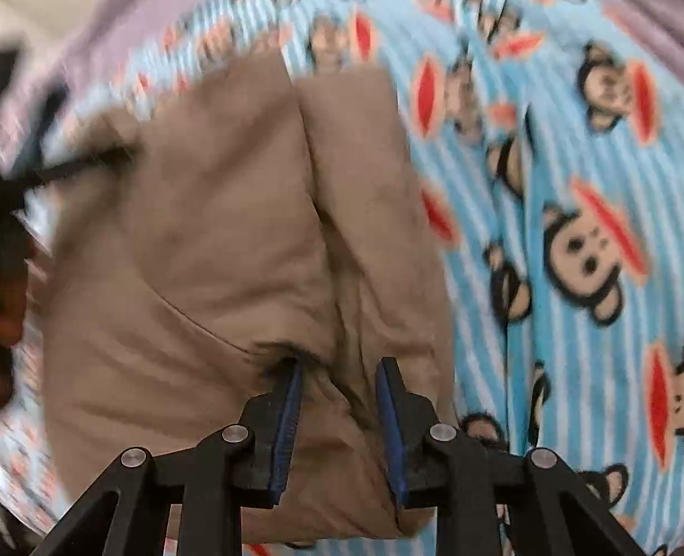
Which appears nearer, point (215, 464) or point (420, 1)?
point (215, 464)

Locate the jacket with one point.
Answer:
(214, 249)

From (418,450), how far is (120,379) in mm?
121

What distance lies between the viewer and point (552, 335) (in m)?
0.16

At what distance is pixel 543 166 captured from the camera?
0.18 metres

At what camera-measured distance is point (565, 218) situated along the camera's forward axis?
0.559 ft

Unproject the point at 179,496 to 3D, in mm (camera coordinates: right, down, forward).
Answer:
(-39, 52, 62)

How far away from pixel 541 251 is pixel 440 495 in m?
0.16

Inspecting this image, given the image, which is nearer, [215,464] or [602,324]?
[215,464]

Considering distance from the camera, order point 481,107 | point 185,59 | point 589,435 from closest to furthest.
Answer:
point 589,435 → point 481,107 → point 185,59

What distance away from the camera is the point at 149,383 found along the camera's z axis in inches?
4.59

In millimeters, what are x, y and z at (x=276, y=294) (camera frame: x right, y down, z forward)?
(-22, 5, 115)

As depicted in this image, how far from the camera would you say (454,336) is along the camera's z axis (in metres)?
0.18

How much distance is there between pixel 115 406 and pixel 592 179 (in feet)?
0.94

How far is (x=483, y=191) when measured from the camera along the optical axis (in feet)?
0.65

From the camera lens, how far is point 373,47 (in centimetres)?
25.4

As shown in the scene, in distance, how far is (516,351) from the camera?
0.17 meters

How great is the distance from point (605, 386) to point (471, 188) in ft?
0.48
